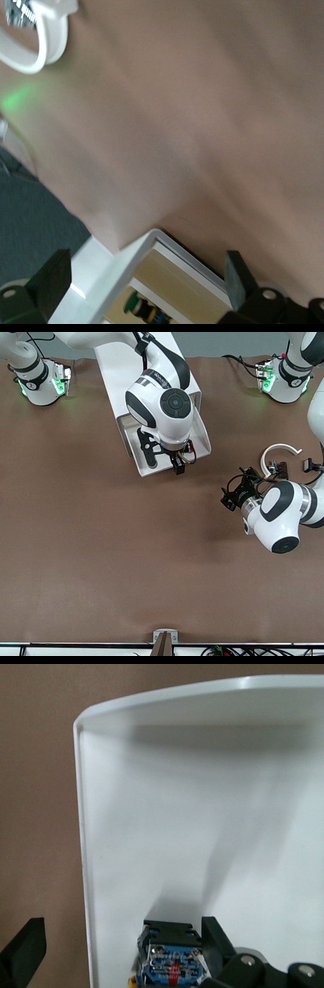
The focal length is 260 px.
left or right the white drawer tray at <228, 797>:
Right.
the white drawer tray at <228, 797> depth estimate:
166 mm.
